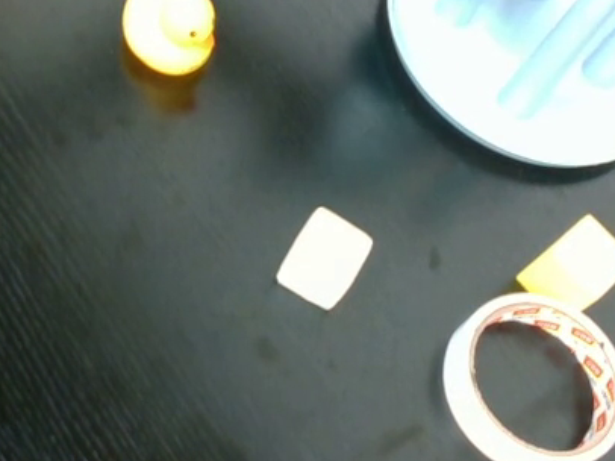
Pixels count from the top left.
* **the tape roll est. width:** 9.3 centimeters
